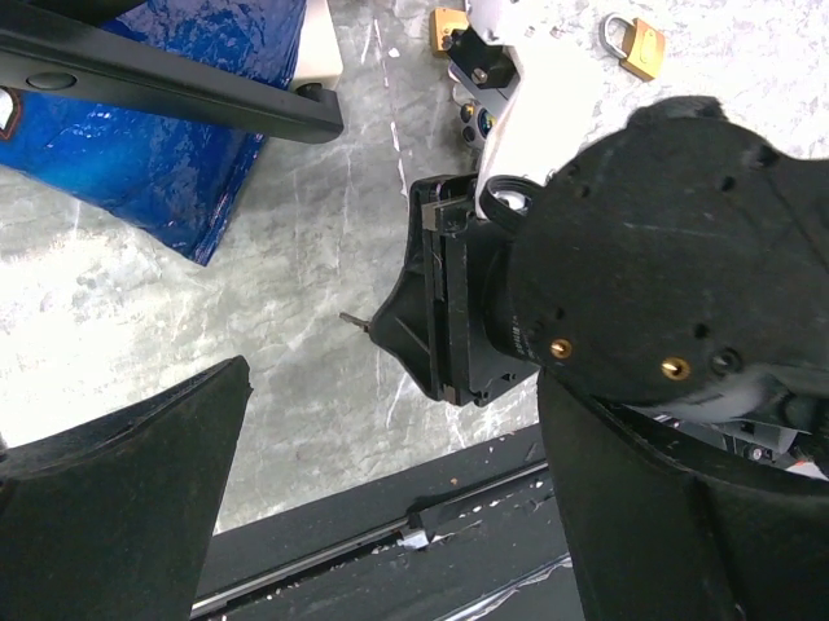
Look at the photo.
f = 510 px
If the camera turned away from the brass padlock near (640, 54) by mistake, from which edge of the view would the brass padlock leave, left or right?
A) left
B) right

B)

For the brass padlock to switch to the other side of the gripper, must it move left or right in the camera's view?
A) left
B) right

A)

